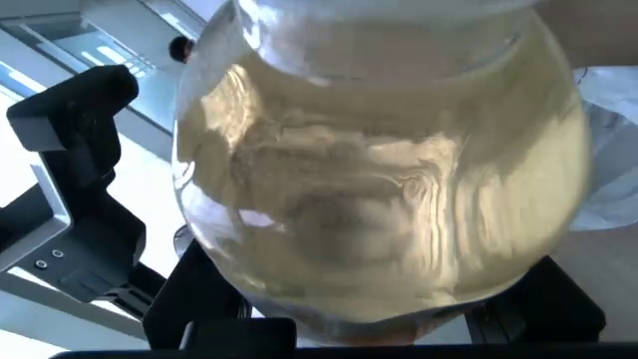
What's the distance to the point at (569, 29) from the camera position (inches)? Round it.

28

What's the depth to the point at (610, 139) (inches)? Round it.

20

Distance, the point at (98, 158) to the point at (553, 18) (inches)? Round it.

37

Could you figure out which of the point at (553, 18) and the point at (608, 255) is farther away?

point at (553, 18)

